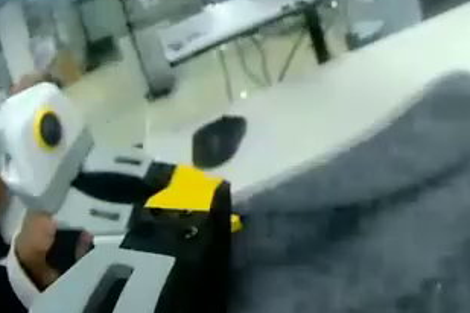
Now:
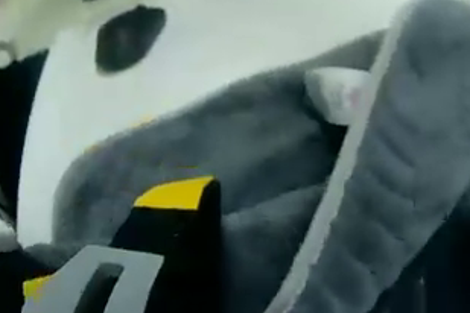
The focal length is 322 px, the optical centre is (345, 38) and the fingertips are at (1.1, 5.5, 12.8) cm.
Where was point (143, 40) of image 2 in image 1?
[230, 142]
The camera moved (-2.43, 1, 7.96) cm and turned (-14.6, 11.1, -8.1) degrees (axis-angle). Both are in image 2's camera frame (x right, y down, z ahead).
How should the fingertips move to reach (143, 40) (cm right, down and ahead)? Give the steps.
Same point in image 1: (230, 142)
Lens distortion: too large to triangulate
Depth by eye ~ 26.5 cm
Right of the camera ~ -19.3 cm
Down from the camera ~ 0.1 cm
From the fingertips = (right, down, depth) - fingertips = (-19.3, 0.1, 26.5) - (1.1, 5.5, 12.8) = (-20.4, -5.4, 13.7) cm
Would closing now pinch that exact spot? no
